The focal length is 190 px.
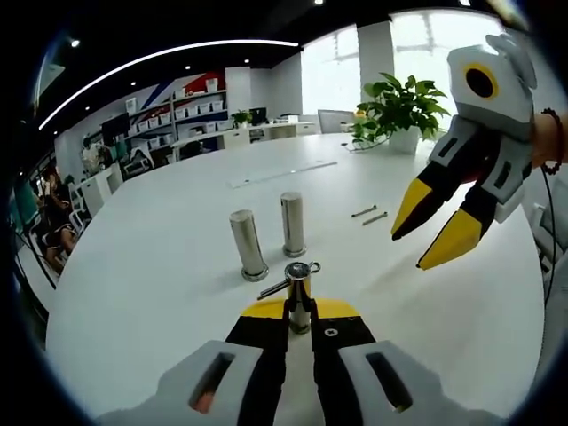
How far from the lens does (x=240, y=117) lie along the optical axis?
2928 mm

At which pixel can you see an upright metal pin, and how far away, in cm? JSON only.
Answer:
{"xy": [298, 286], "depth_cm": 9.5}

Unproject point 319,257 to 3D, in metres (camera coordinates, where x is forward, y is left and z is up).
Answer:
(0.190, -0.025, -0.043)

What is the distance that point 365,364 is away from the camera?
4.6 cm

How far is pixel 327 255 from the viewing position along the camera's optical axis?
7.58 inches

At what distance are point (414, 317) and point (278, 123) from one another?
142.37 inches

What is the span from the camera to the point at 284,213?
0.565 ft

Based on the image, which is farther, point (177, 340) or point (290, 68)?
point (290, 68)

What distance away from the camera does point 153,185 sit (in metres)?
0.463

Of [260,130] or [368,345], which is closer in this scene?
[368,345]

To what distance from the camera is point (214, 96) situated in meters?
4.069

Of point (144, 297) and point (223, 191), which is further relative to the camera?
point (223, 191)

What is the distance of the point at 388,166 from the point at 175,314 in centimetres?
57.1

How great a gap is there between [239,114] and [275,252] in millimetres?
3431

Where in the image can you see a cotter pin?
[278, 286]

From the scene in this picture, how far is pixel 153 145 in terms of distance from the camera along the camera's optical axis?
365.0 centimetres

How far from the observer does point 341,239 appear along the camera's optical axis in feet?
0.702

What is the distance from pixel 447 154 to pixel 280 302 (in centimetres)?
15.7

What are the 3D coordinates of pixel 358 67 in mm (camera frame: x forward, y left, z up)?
(2310, -1079, 2510)
